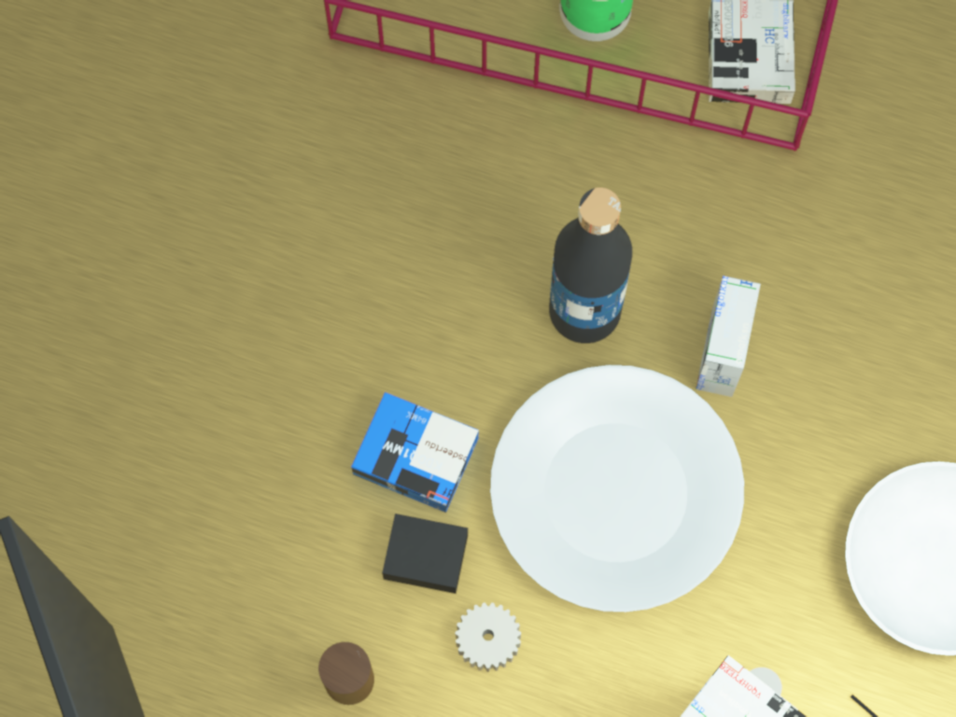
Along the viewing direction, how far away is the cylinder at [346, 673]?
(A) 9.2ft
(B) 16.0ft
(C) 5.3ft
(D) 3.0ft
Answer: C
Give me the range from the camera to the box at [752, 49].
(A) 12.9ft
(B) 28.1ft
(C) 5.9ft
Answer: C
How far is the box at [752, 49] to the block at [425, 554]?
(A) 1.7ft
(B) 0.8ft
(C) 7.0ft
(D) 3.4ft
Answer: A
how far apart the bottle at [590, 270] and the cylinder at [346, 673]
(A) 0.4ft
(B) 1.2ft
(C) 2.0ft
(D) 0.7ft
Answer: B
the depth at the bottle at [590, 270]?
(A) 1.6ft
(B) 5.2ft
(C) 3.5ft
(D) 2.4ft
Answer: B
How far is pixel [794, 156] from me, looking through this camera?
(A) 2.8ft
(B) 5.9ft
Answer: B
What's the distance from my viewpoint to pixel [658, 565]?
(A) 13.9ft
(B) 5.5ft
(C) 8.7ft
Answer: B
